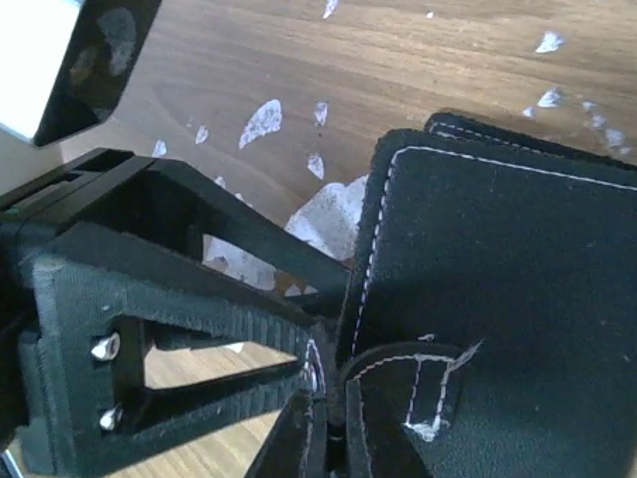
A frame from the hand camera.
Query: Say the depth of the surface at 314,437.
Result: 76 millimeters
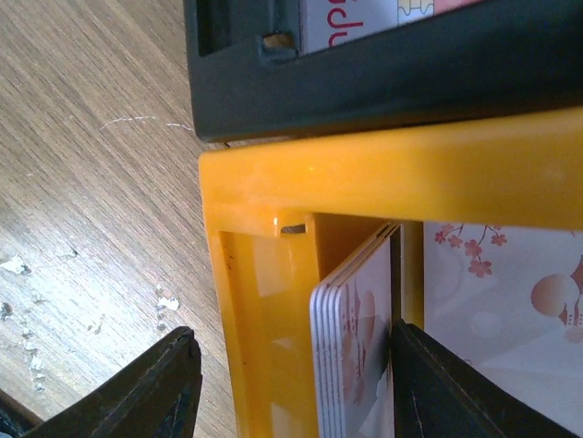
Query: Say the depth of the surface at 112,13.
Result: 94 millimeters
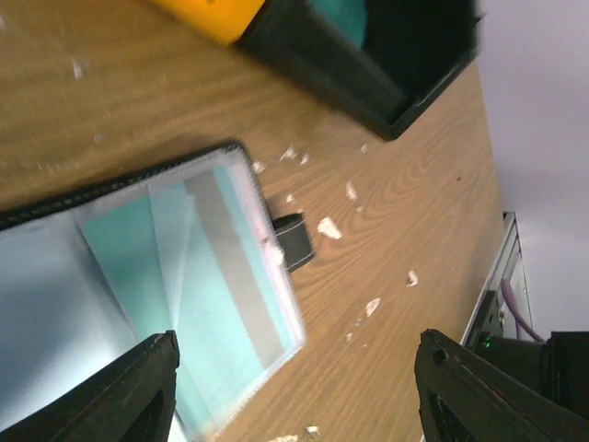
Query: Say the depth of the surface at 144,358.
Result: 77 millimeters
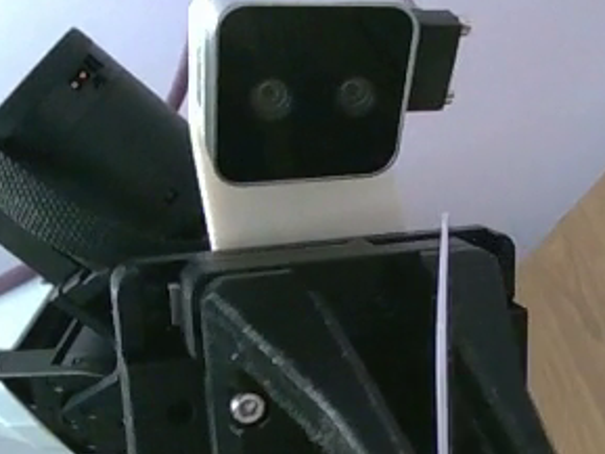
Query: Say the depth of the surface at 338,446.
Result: 139 millimeters
